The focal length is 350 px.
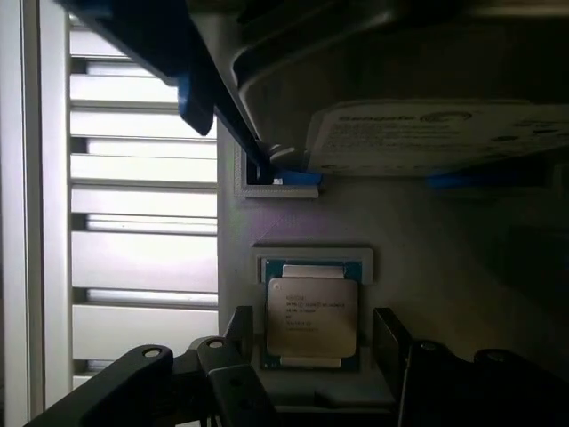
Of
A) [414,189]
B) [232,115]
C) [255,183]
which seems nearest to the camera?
[232,115]

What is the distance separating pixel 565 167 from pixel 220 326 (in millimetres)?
165

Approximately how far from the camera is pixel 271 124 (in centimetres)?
6.5

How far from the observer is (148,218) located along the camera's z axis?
0.18 meters

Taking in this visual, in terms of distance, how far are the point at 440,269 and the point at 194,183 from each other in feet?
0.43

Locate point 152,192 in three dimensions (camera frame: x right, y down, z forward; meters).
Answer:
(-0.068, -0.013, 0.181)

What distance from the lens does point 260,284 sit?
0.17 metres

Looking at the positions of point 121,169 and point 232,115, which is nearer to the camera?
point 232,115

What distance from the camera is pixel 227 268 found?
17.5cm

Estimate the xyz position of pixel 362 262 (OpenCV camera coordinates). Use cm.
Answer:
(3.7, 2.1, 16.3)

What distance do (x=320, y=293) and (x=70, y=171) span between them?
0.14 m

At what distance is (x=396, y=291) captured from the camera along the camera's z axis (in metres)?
0.17

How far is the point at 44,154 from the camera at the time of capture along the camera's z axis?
0.18m

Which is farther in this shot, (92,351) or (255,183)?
(92,351)

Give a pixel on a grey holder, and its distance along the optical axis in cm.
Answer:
[267,374], 17.6 cm

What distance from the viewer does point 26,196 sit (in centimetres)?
18.2

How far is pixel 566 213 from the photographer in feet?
0.55

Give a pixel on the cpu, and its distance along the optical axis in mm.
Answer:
(311,316), 162 mm

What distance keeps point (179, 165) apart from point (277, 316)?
0.09 m
